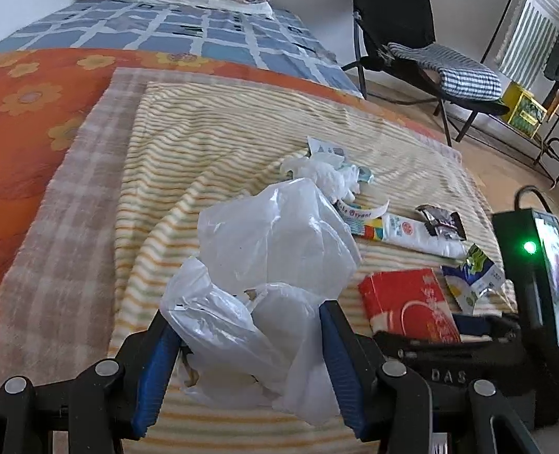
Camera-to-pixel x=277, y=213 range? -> 134mm
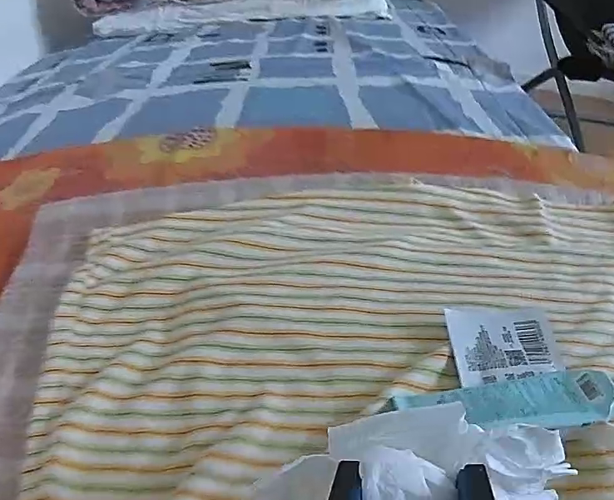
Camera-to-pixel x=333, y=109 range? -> 602mm
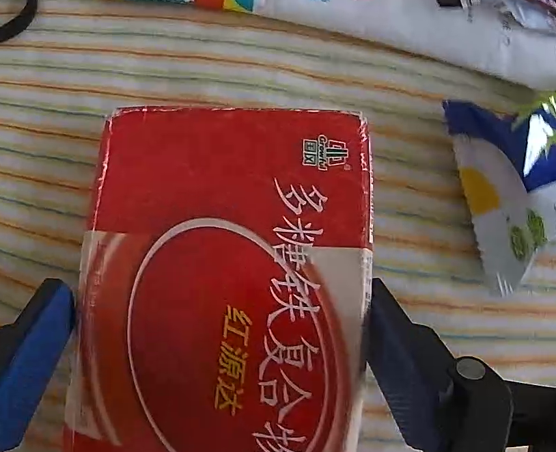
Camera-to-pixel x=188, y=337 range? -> 102mm
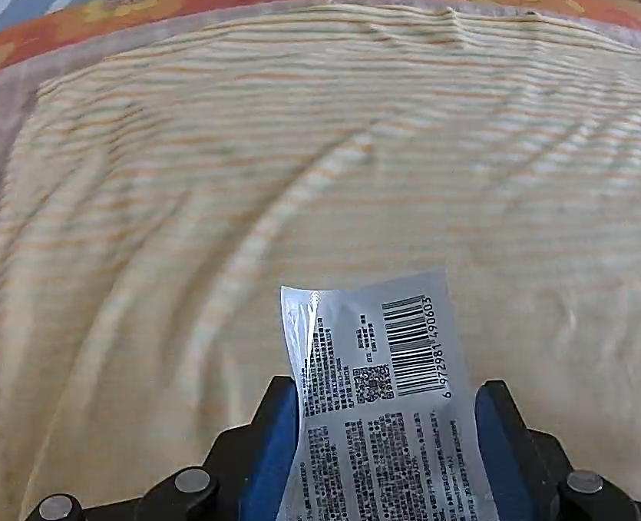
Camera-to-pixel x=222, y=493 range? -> 75mm
